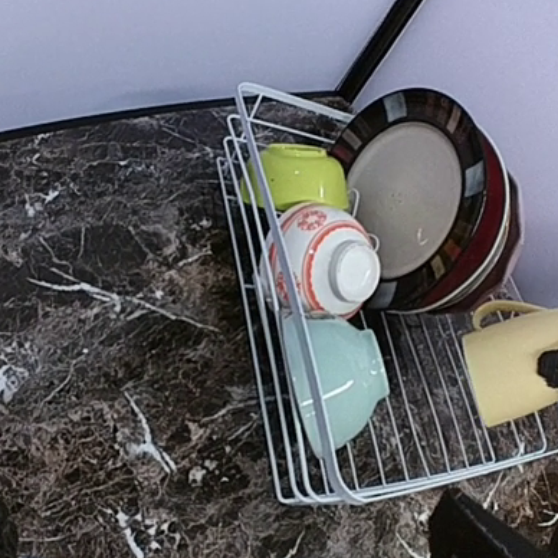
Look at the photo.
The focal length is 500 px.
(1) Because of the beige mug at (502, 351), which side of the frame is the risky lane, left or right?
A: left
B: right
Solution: B
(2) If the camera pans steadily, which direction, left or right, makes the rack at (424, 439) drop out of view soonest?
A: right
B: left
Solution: B
